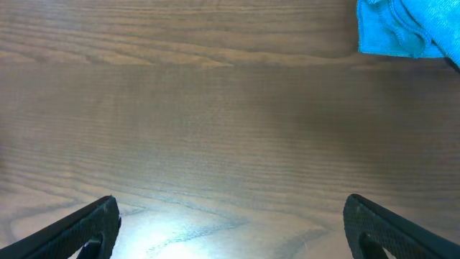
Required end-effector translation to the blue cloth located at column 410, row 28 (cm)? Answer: right: 19.5 cm, up: 6.6 cm, forward: 20.1 cm
